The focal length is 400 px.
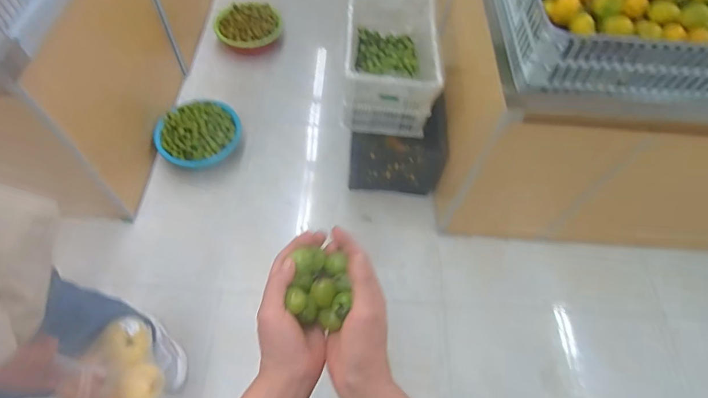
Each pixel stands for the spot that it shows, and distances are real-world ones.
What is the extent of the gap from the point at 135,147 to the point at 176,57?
505 mm

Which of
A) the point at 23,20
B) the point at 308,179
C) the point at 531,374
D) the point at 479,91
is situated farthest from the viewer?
the point at 308,179

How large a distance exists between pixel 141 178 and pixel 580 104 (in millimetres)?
1590

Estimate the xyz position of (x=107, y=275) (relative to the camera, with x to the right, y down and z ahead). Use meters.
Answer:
(-0.875, 0.272, 1.407)

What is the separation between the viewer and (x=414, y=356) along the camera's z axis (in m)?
1.394

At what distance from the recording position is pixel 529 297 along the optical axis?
1.421 metres

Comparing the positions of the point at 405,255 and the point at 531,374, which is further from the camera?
the point at 405,255

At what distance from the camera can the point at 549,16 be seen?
2.836ft

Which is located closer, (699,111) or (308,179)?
(699,111)

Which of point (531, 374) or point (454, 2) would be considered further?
point (454, 2)

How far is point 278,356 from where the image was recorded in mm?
368

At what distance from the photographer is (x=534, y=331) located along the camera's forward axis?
1366 mm

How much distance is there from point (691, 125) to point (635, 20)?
0.465m

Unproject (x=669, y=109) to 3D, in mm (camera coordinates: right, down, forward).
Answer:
(782, -224, 1022)

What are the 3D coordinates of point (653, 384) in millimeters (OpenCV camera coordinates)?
(904, 559, 1268)

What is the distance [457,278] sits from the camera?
1498 mm

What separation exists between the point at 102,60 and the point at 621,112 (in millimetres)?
1649

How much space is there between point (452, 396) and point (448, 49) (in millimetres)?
1233

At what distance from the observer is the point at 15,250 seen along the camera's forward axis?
537 millimetres

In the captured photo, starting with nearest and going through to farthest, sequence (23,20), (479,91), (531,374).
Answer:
(23,20) < (531,374) < (479,91)

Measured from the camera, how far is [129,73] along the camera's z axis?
1456 mm

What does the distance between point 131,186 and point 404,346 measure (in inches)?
46.51

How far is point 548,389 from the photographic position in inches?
51.10
